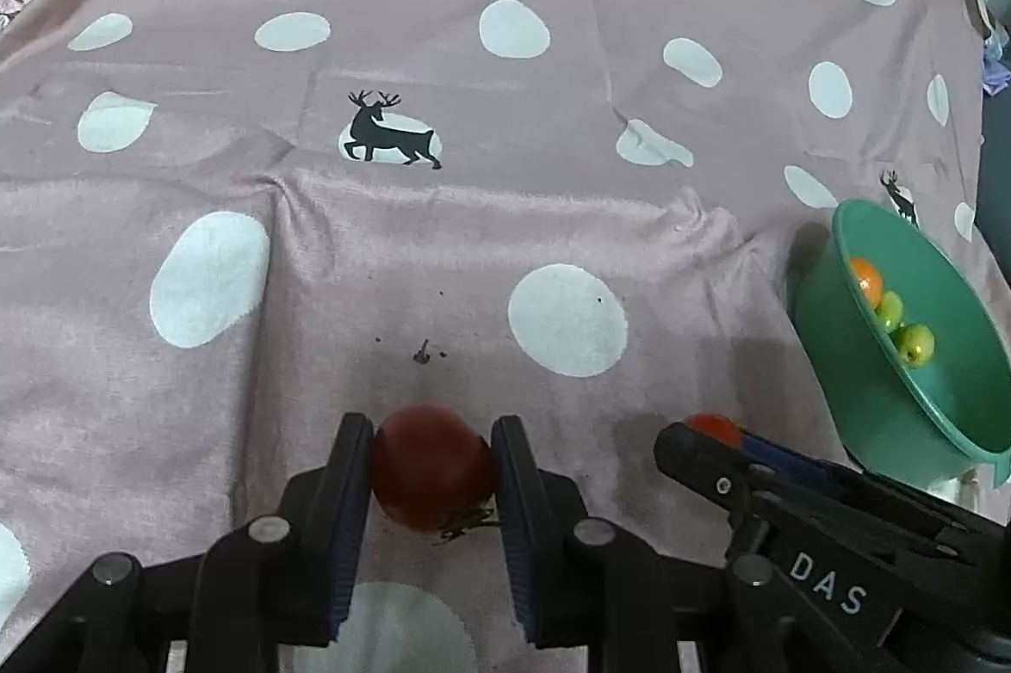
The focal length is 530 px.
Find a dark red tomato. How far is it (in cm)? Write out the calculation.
Location: (429, 467)
Edges: (394, 412), (458, 514)
Apparent span = √((458 − 394)² + (514 − 412)²) = 120 px
Real span ≈ 2.6 cm
Distance = focal length × real span / apparent span = 530 × 2.6 / 120 = 11.5 cm
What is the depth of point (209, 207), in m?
0.243
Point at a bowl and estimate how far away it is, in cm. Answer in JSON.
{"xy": [869, 382], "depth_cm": 20.2}
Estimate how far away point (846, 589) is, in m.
0.068
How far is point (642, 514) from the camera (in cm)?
20.5
